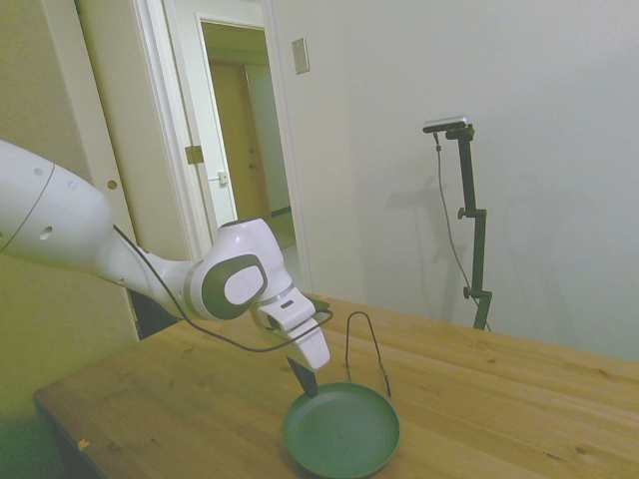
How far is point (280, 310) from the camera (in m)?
0.614
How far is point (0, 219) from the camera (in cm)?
36.9
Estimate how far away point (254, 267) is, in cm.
57.8
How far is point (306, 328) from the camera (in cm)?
60.4
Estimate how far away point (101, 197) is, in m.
0.445
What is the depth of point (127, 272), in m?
0.559
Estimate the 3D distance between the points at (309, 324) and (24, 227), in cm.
38.4
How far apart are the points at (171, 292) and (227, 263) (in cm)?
11.0
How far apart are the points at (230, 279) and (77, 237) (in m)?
0.197
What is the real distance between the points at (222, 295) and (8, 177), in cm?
27.1
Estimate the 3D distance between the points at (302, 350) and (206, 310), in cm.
15.8
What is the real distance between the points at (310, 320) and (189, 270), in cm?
20.1
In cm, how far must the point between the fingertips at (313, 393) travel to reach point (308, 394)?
1.3
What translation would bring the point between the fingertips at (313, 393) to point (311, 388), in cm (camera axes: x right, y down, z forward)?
-0.3, -1.5, -1.6
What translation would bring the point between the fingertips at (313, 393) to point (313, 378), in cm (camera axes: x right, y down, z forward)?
0.0, -3.4, -1.8
